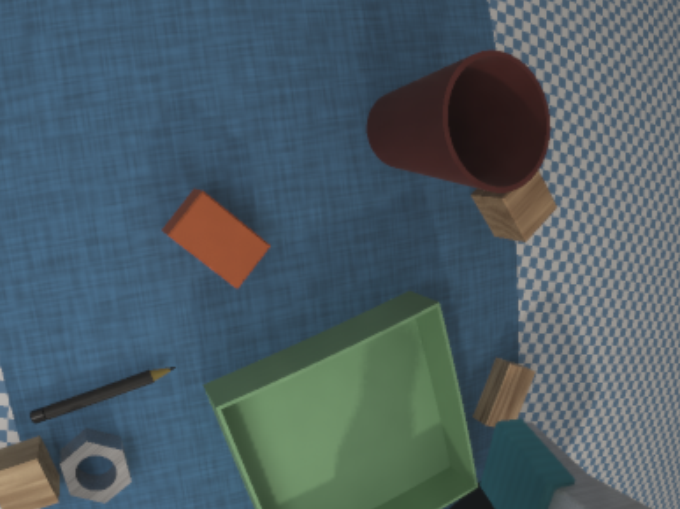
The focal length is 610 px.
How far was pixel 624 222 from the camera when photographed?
49.2 cm

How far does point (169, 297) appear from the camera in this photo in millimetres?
342

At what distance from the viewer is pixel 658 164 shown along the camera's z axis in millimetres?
504

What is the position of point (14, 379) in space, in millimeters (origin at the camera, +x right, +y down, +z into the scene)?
(-186, 76, 311)

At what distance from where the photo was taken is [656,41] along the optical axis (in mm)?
490

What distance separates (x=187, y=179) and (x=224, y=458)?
18.0 cm

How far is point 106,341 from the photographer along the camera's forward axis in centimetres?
33.0

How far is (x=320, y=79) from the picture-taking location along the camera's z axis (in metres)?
0.362

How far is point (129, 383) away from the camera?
0.331 m

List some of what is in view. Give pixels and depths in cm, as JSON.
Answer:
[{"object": "pen", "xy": [97, 395], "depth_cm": 32.4}, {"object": "cube", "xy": [517, 209], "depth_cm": 39.0}, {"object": "cup", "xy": [478, 123], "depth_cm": 35.4}, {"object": "nut", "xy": [101, 481], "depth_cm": 33.1}, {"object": "tray", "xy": [348, 434], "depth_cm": 40.2}, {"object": "block", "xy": [217, 237], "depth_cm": 32.0}]

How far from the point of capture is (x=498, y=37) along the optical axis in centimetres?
41.4

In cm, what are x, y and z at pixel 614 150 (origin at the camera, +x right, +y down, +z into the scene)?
(23.5, -8.4, 47.6)

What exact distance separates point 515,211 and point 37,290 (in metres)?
0.300
